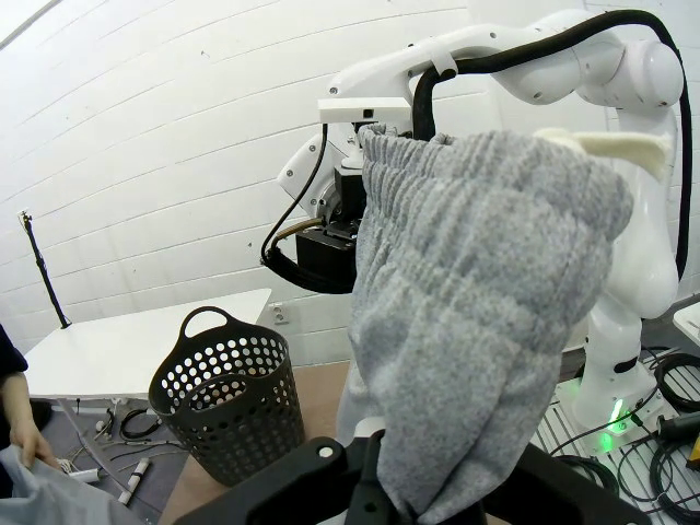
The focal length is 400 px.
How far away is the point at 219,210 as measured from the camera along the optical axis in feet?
5.463

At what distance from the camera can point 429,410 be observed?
7.5 centimetres

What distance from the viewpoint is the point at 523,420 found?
2.71 inches

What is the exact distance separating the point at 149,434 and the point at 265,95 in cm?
182.7

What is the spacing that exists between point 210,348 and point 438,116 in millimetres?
1318

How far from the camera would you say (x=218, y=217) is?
1.674 m

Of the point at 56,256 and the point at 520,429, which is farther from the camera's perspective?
the point at 56,256

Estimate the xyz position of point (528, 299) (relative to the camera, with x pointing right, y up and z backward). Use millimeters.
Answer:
(32, -6, -66)

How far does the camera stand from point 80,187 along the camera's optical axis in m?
1.626

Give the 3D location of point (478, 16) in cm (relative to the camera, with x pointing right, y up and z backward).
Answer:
(53.1, 103.8, -134.9)

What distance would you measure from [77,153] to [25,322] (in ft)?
4.112

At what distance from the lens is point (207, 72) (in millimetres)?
1470

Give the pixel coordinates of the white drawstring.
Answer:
(607, 148)

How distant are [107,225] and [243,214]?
73.5 centimetres

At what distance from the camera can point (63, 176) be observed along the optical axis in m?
1.605

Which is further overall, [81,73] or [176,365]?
[81,73]

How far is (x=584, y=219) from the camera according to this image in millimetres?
61

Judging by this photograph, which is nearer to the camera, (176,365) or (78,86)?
(176,365)
